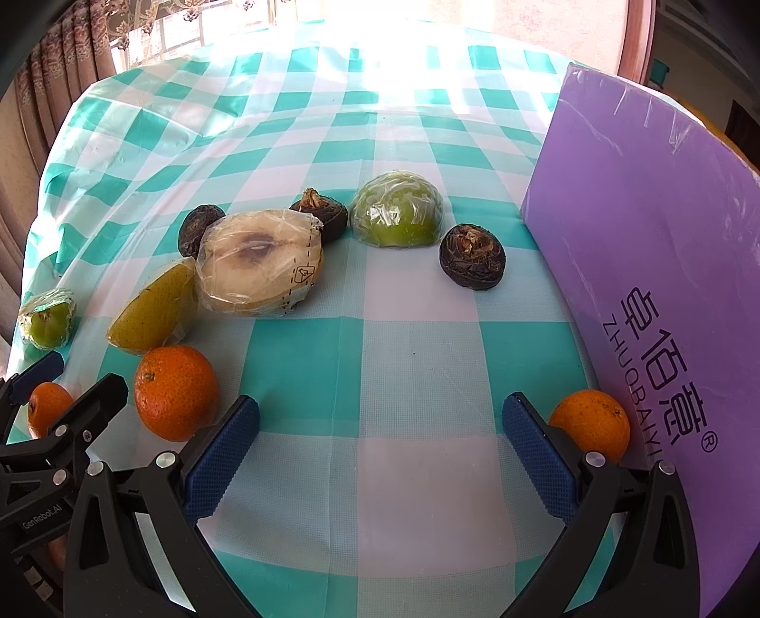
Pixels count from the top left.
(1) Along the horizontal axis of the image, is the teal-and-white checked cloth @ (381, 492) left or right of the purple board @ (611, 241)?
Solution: left
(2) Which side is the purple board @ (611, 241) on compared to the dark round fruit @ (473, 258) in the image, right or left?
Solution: right
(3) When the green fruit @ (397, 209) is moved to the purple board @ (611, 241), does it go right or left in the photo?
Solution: right
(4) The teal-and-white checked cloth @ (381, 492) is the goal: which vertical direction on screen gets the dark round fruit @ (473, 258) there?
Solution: down
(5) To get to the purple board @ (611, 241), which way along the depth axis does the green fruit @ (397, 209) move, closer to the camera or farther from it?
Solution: closer
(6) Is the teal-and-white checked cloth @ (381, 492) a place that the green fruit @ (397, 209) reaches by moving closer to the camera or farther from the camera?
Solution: closer
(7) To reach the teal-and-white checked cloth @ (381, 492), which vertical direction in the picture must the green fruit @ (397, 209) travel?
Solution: down
